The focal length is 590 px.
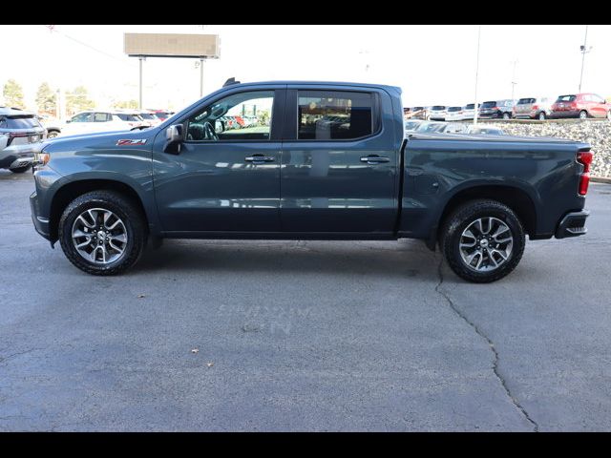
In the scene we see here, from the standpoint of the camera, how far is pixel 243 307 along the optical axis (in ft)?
17.2

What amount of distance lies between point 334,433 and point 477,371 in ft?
4.28

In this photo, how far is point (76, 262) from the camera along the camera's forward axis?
6.09 meters

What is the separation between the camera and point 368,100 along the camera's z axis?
19.9 feet

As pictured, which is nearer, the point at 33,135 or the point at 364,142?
the point at 364,142

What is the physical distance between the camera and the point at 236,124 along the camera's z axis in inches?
238

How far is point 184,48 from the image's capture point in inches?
2254

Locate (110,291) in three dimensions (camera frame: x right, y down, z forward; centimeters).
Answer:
(-186, 60, 564)

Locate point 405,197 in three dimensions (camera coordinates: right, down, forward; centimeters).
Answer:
(101, -31, 596)

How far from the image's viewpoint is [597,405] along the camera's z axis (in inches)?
139

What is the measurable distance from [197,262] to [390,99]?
2.80 meters

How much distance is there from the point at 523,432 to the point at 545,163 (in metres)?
3.46

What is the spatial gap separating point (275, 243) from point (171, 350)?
3682 millimetres

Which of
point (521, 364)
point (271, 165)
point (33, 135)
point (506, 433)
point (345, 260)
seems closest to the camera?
point (506, 433)

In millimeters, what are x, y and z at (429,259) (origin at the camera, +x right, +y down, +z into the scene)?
(1499, 365, 7176)

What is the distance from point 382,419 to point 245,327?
171cm

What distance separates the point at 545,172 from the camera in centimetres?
593

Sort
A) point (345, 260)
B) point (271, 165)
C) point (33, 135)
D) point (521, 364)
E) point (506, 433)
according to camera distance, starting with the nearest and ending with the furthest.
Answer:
1. point (506, 433)
2. point (521, 364)
3. point (271, 165)
4. point (345, 260)
5. point (33, 135)

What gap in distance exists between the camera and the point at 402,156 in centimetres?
592

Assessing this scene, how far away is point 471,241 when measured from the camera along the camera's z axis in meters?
6.07

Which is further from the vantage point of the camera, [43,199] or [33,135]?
[33,135]

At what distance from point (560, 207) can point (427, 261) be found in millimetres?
1649

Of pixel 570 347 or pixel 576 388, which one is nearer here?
pixel 576 388
